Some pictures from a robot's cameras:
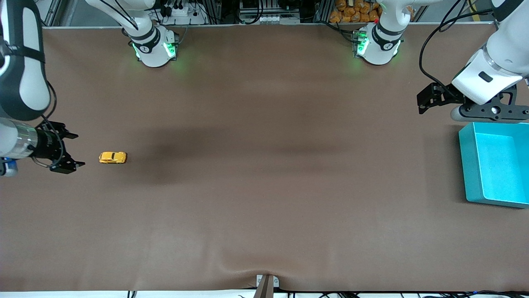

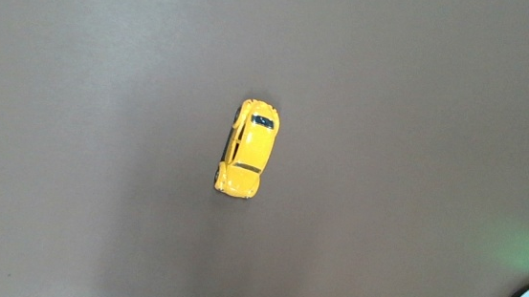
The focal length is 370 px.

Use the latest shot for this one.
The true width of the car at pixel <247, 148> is 0.05 metres.
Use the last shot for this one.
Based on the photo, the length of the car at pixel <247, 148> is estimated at 0.11 metres.
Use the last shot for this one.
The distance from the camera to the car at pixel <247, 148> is 0.38 metres.
